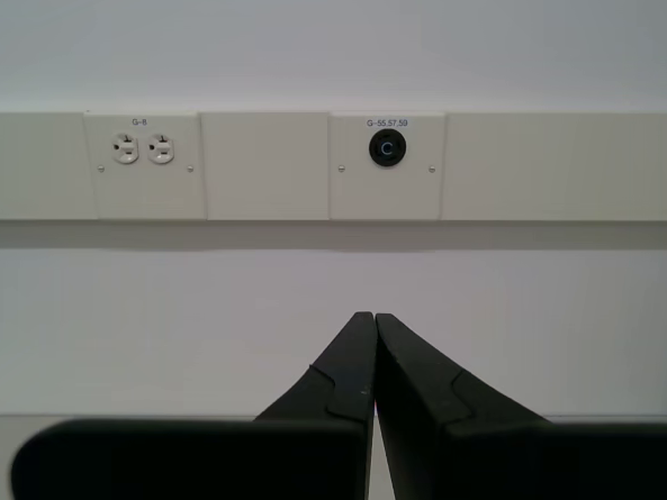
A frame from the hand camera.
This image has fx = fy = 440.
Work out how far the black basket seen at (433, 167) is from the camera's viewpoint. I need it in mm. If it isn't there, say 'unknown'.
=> unknown
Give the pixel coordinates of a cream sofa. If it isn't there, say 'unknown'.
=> unknown
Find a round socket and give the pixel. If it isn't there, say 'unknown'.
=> (387, 147)
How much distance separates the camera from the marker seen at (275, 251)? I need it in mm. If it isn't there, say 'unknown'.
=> unknown
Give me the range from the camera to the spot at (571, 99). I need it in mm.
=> 495 mm
